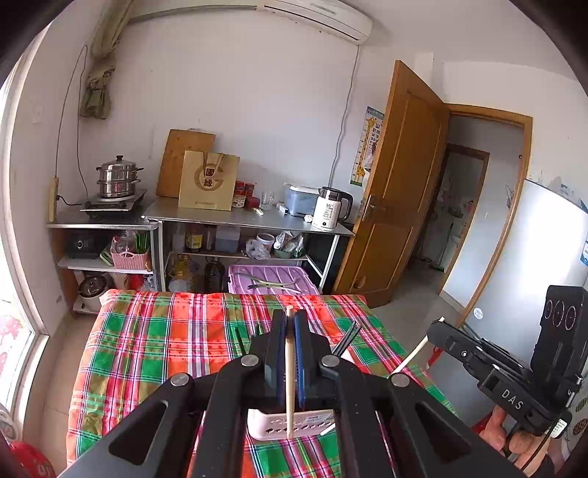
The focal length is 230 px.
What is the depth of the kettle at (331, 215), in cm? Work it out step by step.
True span ≈ 24.2 cm
Edge pixels: (328, 230), (337, 189)
Span in pixels = √((337 − 328)² + (230 − 189)²) = 42 px
Depth = focal length × true span ÷ span in pixels = 230 × 24.2 ÷ 42 = 132.5 cm
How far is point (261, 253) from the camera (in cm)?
151.6
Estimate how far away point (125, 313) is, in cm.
41.6
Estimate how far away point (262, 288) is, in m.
1.321
